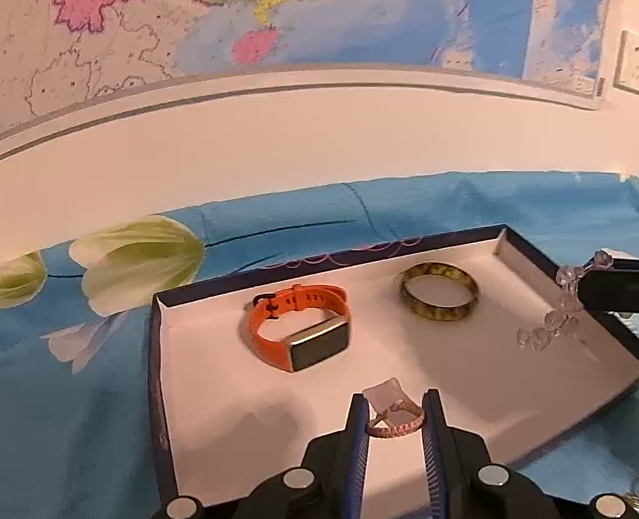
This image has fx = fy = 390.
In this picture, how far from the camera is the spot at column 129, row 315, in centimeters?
26.6 centimeters.
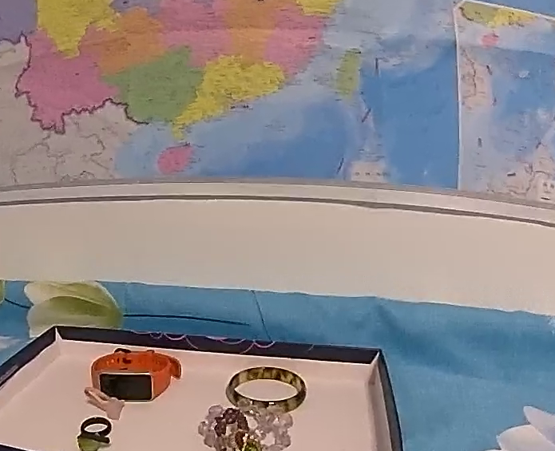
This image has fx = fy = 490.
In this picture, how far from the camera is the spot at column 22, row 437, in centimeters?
28.1 centimeters.
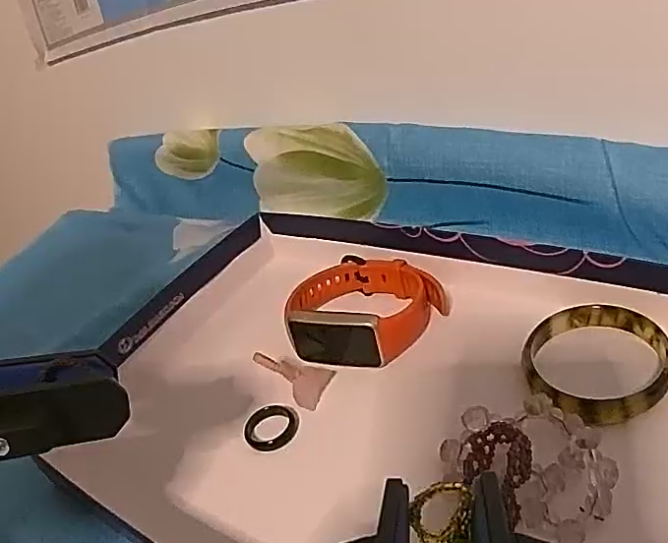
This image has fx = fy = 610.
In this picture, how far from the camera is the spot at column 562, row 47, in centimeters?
28.7 centimeters.
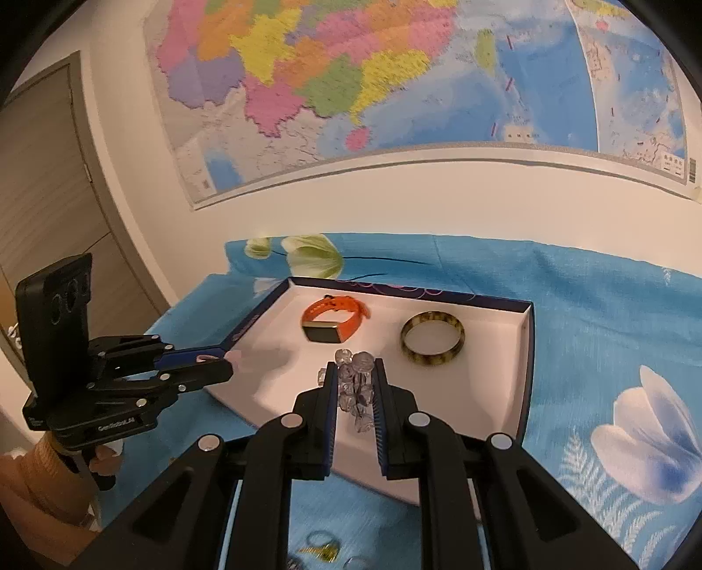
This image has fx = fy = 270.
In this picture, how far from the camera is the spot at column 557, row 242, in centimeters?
23.1 centimeters.
